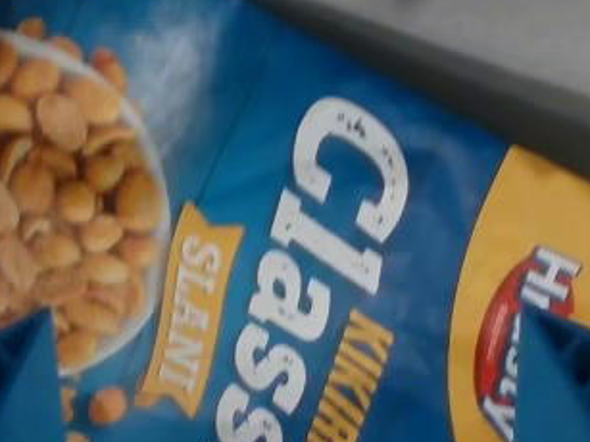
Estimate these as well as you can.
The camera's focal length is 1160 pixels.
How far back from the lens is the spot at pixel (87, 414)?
29.5 cm.
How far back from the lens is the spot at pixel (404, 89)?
26.3 cm.
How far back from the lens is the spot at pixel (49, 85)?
26.8 cm.
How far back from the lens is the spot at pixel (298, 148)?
26.5 cm.
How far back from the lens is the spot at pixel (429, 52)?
27.8 cm.
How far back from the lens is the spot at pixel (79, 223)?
27.6 cm.
